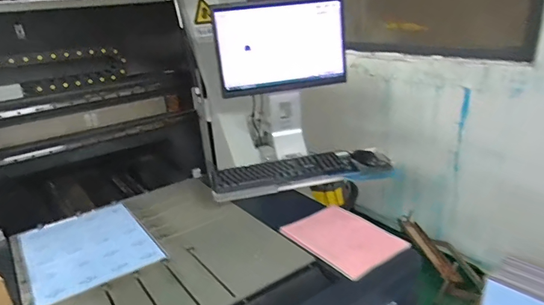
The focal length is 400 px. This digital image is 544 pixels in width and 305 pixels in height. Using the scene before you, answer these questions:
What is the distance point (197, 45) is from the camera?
1610mm

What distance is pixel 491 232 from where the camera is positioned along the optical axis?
1.878m

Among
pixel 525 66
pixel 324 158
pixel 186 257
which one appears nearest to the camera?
pixel 186 257

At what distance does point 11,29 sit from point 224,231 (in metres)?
1.778

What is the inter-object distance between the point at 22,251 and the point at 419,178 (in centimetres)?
171.6

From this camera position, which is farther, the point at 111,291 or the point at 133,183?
the point at 133,183

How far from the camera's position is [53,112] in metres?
1.623

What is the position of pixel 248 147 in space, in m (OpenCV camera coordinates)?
(-0.095, -0.019, 1.614)

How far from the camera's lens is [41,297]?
100.0cm

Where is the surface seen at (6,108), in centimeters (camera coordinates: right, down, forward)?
(-98.2, -16.2, 151.8)

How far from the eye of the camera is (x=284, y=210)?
138.6 cm

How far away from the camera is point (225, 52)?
1.324 meters

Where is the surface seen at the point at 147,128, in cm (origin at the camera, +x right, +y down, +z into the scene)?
(-56.1, -10.5, 182.6)

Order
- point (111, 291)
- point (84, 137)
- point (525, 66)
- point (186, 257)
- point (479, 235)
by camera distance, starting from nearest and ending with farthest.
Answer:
point (111, 291) → point (186, 257) → point (525, 66) → point (84, 137) → point (479, 235)

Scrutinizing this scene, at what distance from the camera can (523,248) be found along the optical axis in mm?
1809

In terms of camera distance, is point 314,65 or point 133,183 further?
point 133,183

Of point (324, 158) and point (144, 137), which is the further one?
point (144, 137)

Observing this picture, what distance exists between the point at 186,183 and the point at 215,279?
2.054 feet

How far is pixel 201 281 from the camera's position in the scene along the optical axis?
3.265 feet

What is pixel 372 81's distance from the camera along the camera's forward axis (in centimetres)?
223.9

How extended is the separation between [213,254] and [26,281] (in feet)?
1.646

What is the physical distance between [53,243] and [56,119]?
60.1 cm

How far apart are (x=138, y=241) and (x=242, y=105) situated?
2.288ft
